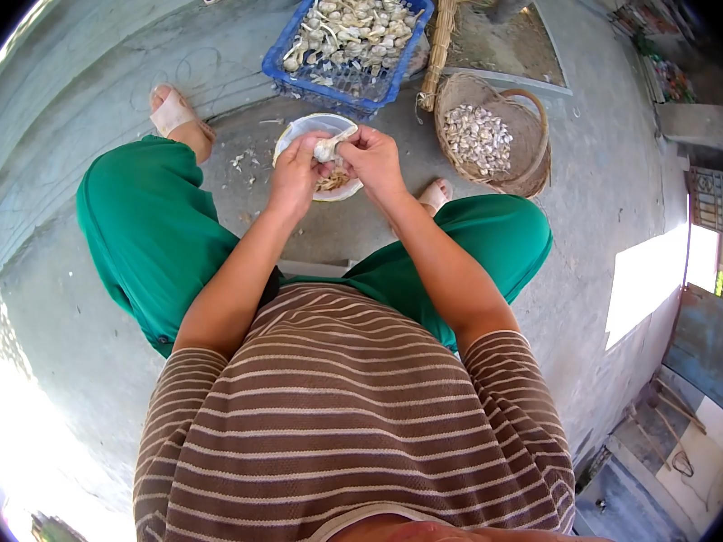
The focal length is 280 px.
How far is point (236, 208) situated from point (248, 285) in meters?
0.52

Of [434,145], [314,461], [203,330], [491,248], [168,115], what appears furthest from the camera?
[434,145]

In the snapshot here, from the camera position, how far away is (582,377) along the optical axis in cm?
135.7

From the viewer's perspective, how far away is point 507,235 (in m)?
0.37

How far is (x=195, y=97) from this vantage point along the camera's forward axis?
0.50 meters

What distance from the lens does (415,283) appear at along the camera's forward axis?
452mm

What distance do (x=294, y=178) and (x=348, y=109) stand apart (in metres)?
0.35

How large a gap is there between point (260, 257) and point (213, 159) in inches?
22.07

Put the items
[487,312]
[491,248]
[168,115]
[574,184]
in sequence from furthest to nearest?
[574,184] → [168,115] → [491,248] → [487,312]

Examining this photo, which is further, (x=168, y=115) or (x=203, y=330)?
(x=168, y=115)

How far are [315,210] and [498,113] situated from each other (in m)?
0.70

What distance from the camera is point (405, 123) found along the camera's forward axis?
75.0 cm

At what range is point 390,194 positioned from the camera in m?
0.35

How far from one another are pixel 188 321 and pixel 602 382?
2.57 meters

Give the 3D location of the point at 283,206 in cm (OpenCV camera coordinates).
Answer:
(-9.8, -8.1, 33.5)

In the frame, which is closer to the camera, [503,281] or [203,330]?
[203,330]

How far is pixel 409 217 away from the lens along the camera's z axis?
0.35 m

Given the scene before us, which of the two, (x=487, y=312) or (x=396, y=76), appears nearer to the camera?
(x=487, y=312)

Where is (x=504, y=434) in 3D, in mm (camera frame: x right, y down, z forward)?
(124, 139, 187)

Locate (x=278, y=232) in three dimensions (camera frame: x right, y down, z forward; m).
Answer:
(-0.106, -0.049, 0.344)

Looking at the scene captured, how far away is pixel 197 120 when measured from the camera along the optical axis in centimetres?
50.2

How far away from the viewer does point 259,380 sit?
7.72 inches

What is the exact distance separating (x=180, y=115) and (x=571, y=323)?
1.80 metres
